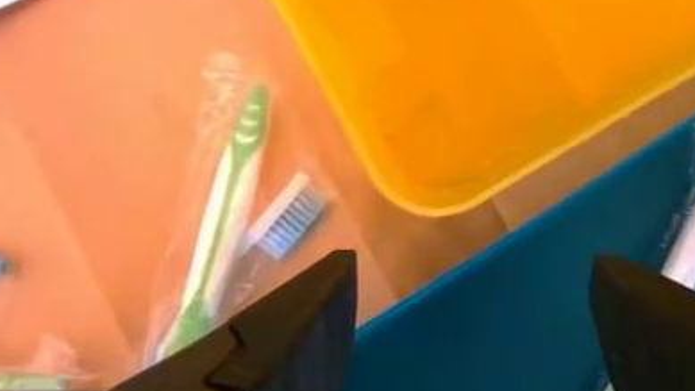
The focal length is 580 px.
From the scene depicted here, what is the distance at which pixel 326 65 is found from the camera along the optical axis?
218 mm

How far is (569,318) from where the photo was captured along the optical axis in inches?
7.97

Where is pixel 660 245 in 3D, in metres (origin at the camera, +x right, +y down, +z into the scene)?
(0.115, 0.018, 0.200)

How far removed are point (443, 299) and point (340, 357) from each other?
0.396 feet

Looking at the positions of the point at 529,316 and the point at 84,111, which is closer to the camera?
the point at 529,316

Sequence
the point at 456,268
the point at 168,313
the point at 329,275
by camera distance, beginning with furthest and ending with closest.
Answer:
the point at 168,313 → the point at 456,268 → the point at 329,275

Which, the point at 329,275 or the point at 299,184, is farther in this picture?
the point at 299,184

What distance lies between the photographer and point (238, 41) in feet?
0.74

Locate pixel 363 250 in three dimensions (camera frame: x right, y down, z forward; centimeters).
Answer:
(0.7, 2.0, 21.4)

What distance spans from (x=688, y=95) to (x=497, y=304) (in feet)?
0.35

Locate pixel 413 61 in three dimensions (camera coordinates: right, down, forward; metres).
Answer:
(0.025, -0.050, 0.215)

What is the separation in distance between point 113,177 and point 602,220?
0.593ft

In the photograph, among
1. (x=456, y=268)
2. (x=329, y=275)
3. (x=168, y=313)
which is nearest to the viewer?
(x=329, y=275)

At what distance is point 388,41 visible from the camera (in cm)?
21.6

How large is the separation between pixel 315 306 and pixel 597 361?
0.517 ft

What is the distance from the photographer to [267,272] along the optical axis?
8.43 inches

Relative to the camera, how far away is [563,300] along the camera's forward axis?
0.20 metres

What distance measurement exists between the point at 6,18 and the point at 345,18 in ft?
0.42

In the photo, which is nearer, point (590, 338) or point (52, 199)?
point (590, 338)

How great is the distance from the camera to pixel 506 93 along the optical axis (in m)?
0.21

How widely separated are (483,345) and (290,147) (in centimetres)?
10.1

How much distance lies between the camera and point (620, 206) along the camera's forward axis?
0.664 feet

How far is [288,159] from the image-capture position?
8.62 inches
